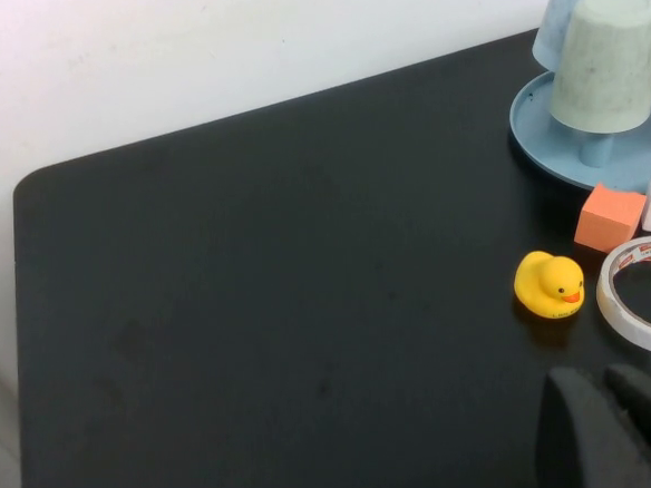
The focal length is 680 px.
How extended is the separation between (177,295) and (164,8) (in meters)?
0.24

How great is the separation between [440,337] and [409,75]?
319 millimetres

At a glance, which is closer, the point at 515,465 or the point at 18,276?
the point at 515,465

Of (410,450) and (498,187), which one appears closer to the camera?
(410,450)

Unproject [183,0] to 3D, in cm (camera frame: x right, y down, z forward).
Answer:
(-11.8, -20.3, 57.1)

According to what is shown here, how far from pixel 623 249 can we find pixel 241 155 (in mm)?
324

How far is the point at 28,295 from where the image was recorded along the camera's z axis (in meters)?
0.51

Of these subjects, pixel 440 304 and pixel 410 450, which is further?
pixel 440 304

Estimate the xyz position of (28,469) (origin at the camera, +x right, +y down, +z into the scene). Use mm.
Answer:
(-179, 136, 415)

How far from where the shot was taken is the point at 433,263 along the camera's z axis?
1.644 feet

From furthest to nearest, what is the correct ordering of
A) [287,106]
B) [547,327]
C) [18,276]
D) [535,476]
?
1. [287,106]
2. [18,276]
3. [547,327]
4. [535,476]

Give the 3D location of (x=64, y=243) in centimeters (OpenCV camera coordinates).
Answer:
(-20.8, 0.0, 54.7)

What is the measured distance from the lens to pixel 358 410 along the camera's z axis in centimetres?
42.2

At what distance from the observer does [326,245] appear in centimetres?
52.2

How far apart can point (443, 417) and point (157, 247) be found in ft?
0.85

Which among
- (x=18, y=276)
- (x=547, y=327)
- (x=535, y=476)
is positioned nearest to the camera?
(x=535, y=476)

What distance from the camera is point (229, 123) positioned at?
0.64m

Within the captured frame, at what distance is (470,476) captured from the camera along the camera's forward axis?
1.271 ft

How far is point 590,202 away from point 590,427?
17.19 inches

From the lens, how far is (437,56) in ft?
2.33

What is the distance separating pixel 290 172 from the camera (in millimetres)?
587

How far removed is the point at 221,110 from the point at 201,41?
0.07m

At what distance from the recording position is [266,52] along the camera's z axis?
24.85 inches
